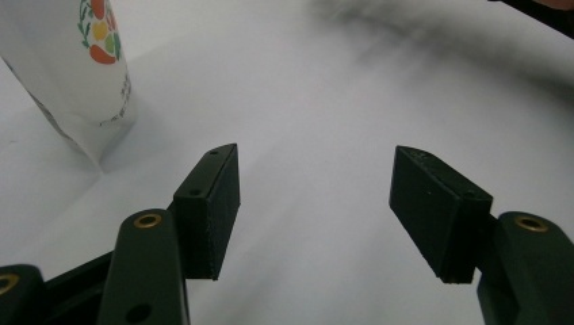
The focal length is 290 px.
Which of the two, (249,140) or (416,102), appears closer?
(249,140)

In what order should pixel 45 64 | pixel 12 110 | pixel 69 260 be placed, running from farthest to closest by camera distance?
pixel 12 110, pixel 69 260, pixel 45 64

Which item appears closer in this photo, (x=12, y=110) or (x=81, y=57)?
(x=81, y=57)

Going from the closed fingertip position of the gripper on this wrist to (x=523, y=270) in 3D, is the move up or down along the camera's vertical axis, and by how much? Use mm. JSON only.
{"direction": "down", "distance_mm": 19}

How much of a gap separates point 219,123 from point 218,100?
0.069ft

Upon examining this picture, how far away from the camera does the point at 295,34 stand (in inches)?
10.63

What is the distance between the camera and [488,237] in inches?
2.88

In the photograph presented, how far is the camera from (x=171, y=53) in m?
0.226

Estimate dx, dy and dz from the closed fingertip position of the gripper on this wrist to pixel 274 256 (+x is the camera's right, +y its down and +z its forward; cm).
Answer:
(-1.7, 5.0, 5.1)

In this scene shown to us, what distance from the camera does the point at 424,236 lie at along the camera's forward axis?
3.46 inches

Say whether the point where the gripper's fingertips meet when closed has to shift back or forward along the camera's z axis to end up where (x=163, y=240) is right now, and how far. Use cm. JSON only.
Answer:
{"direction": "back", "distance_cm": 4.8}

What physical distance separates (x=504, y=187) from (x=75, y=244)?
0.936 feet

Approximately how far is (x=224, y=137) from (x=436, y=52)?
0.245 meters

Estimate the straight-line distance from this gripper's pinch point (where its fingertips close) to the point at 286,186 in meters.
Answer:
0.077

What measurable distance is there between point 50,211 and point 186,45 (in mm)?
151

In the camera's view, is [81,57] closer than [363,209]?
Yes

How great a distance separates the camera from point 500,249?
6.6 centimetres

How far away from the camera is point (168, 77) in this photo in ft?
0.700

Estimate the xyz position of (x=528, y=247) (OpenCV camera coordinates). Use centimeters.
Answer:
(5.1, 1.8, 6.1)

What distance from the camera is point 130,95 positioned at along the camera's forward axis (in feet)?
0.596

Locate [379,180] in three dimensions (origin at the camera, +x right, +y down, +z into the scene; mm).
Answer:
(64, 13, 204)

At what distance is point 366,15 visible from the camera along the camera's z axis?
31.2cm

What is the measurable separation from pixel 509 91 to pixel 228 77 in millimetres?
277

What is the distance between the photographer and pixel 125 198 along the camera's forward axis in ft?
0.534

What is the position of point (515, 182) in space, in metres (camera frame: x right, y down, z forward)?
(0.180, 0.015, 0.230)

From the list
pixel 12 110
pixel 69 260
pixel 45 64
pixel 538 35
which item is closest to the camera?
pixel 45 64
